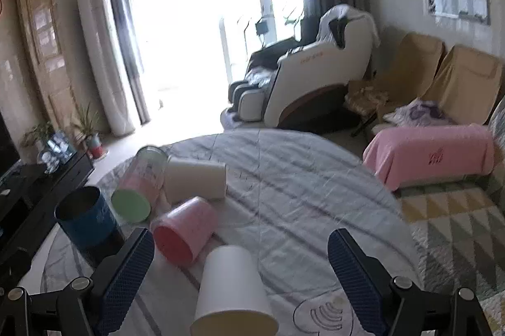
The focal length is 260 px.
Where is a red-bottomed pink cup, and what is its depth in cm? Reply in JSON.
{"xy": [181, 232], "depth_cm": 25.8}
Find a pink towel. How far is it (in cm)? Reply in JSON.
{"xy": [403, 155], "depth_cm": 70.9}
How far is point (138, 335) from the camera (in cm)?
20.1
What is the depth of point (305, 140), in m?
0.490
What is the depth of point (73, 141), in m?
1.967
